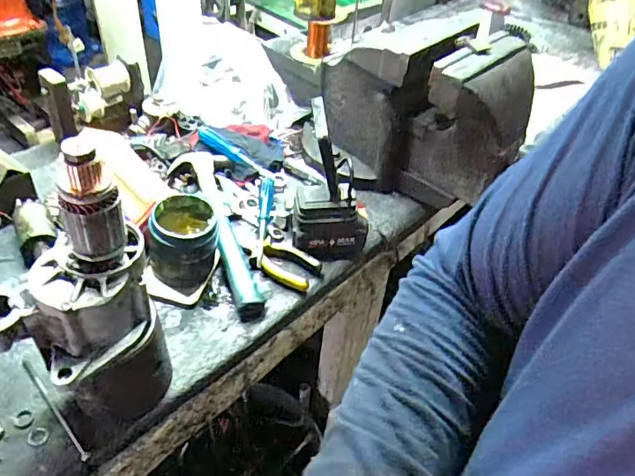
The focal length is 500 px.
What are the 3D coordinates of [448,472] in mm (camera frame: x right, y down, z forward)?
(75, 134, 284)

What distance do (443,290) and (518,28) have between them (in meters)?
1.351

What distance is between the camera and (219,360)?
2.103 ft

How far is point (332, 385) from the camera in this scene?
103.9 cm

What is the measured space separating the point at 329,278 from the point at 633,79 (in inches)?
22.11

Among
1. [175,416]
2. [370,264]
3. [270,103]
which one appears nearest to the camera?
[175,416]

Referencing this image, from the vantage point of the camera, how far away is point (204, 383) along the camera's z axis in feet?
2.065

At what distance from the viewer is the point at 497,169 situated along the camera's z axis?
788 mm

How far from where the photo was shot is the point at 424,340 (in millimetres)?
319

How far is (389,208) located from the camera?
86.2 centimetres

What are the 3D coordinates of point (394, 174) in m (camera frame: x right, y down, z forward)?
(0.137, -0.112, 0.882)

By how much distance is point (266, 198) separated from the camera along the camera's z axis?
0.824 metres

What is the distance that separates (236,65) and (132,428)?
709 millimetres

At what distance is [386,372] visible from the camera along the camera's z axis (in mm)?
313

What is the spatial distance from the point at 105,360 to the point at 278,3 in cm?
139.9

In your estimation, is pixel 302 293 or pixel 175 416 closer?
pixel 175 416

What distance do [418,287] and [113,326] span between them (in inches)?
12.19

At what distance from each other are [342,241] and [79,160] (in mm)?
435

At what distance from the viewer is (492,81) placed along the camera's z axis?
0.695 metres

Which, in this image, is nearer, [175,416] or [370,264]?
[175,416]

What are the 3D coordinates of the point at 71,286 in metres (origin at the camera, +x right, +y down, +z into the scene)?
(-0.227, 0.044, 0.458)

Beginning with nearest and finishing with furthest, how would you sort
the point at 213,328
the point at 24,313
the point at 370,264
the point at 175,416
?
the point at 24,313, the point at 175,416, the point at 213,328, the point at 370,264

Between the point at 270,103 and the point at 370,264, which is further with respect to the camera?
the point at 270,103
